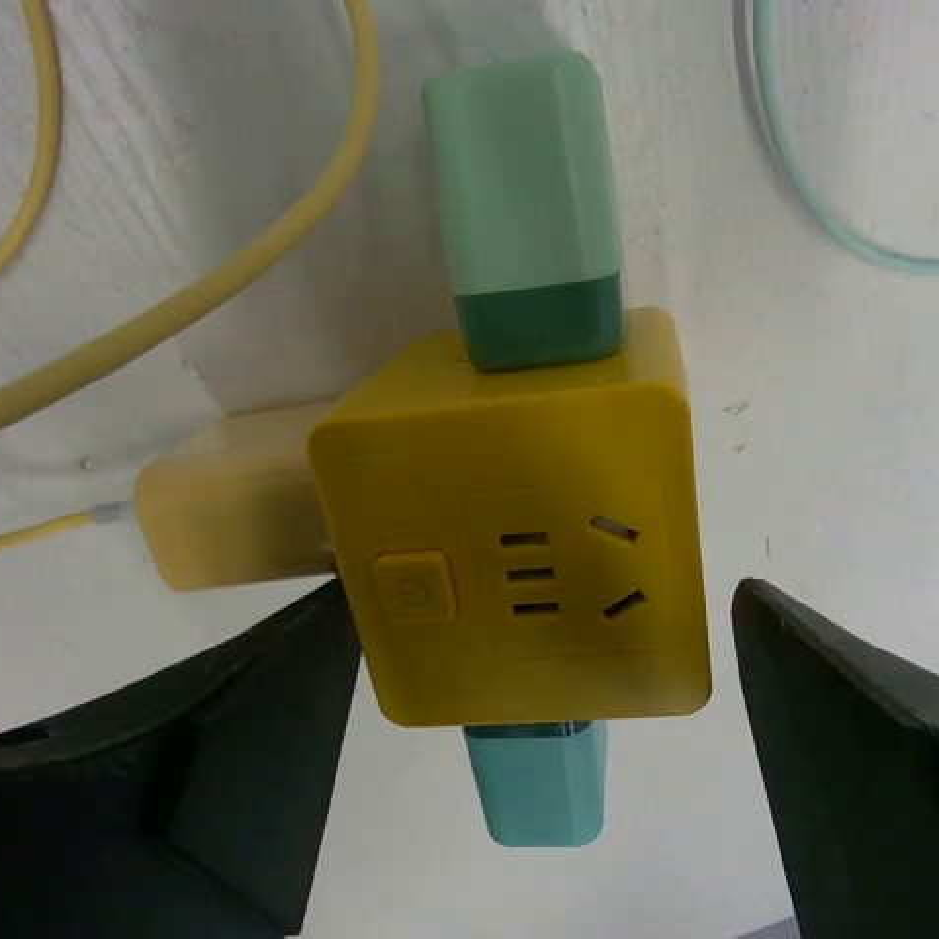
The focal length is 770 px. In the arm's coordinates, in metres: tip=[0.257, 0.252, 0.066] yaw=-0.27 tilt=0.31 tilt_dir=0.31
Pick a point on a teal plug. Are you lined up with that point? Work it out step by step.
Teal plug: pixel (519, 128)
Spot straight below the gripper: (542, 574)
Error right in the image ≈ 0.001 m
Error up in the image ≈ 0.079 m
Image right, in the arm's axes = (cos(yaw), sin(yaw)) = (cos(-0.27), sin(-0.27)) = (0.964, -0.267)
Image up, in the arm's axes = (-sin(yaw), cos(yaw)) = (0.267, 0.964)
Move = error right × image right + error up × image up = 0.001 × (0.964, -0.267) + 0.079 × (0.267, 0.964) = (0.022, 0.076) m
Target = tip + move = (0.257, 0.252) + (0.022, 0.076) = (0.279, 0.328) m
Length of the move = √(0.022² + 0.076²) = 0.079 m
Lined up (within 0.02 m)? 0.079 ≥ 0.02, so no
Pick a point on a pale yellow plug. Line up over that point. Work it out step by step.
Pale yellow plug: pixel (227, 507)
Spot straight below the gripper: (542, 574)
Error right in the image ≈ -0.055 m
Error up in the image ≈ 0.017 m
Image right, in the arm's axes = (cos(yaw), sin(yaw)) = (cos(-0.27), sin(-0.27)) = (0.964, -0.267)
Image up, in the arm's axes = (-sin(yaw), cos(yaw)) = (0.267, 0.964)
Move = error right × image right + error up × image up = -0.055 × (0.964, -0.267) + 0.017 × (0.267, 0.964) = (-0.048, 0.031) m
Target = tip + move = (0.257, 0.252) + (-0.048, 0.031) = (0.209, 0.283) m
Length of the move = √((-0.048)² + 0.031²) = 0.057 m
Already lined up (within 0.02 m)? 0.057 ≥ 0.02, so no
